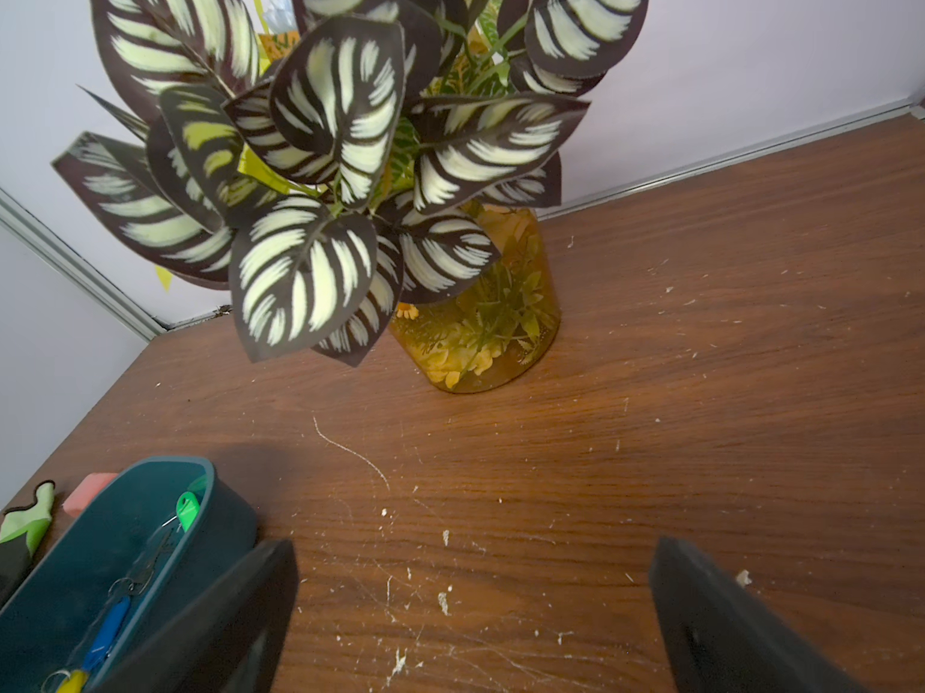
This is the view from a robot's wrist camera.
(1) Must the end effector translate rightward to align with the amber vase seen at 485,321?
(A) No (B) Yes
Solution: B
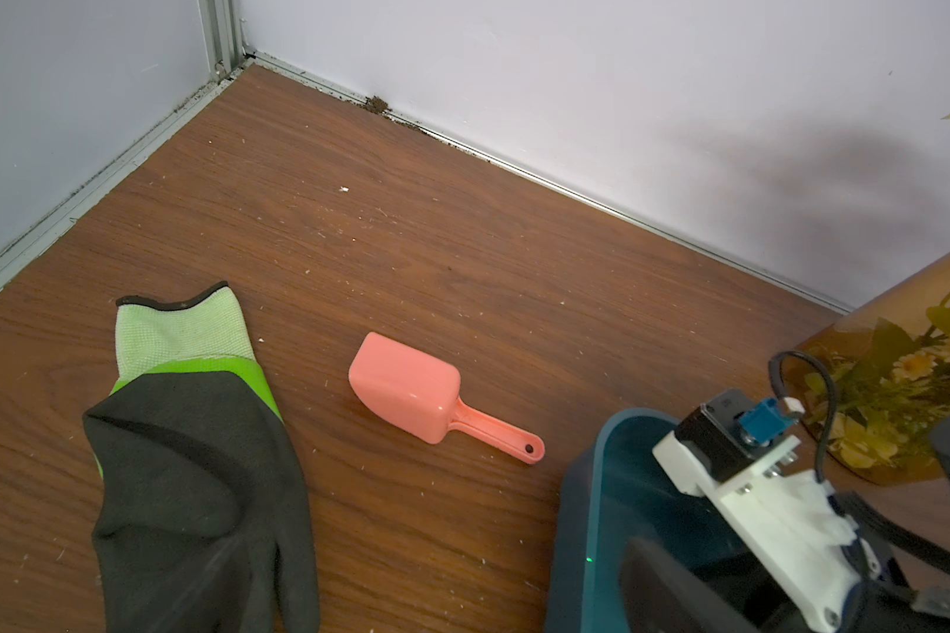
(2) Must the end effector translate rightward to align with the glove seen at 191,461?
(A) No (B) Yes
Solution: A
